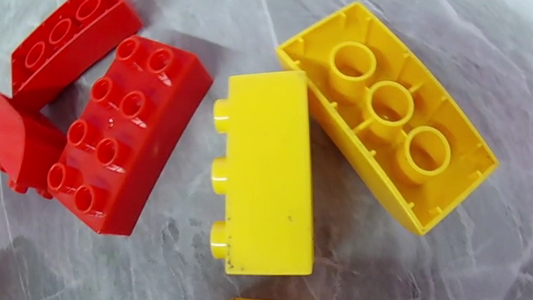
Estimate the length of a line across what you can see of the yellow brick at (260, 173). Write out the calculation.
Physical size ≈ 2.3 cm
Edges: (212, 173), (310, 173)
Size in pixels = 310 - 212 = 98 px
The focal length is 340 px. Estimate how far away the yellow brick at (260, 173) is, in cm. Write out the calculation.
Depth = focal length · physical size / size in pixels = 340 · 2.3 / 98 = 8.0 cm
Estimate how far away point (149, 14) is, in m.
0.13
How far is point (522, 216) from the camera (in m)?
0.09
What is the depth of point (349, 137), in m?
0.08
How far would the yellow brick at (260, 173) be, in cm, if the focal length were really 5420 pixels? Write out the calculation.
Depth = focal length · physical size / size in pixels = 5420 · 2.3 / 98 = 127.2 cm
